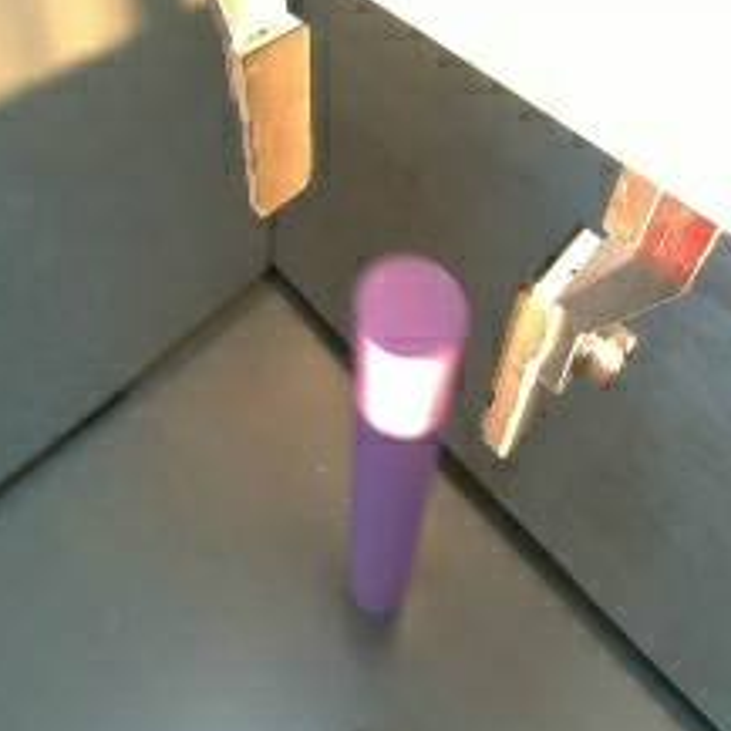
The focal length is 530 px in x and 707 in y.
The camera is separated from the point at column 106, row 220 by 31 centimetres.
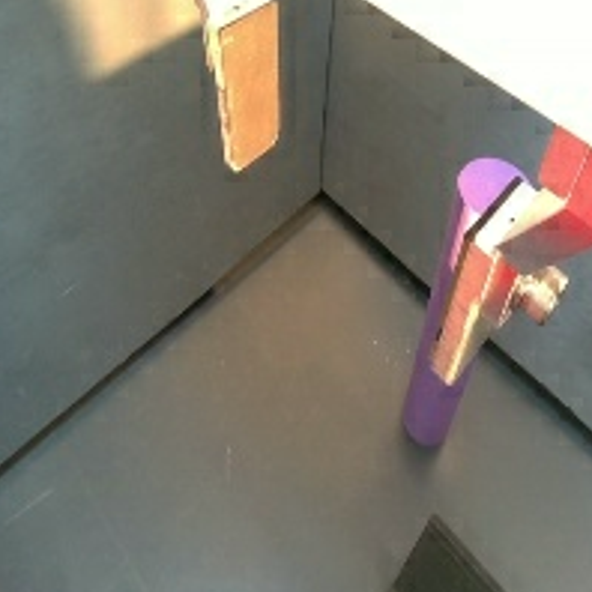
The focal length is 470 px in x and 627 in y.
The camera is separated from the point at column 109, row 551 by 28 centimetres.
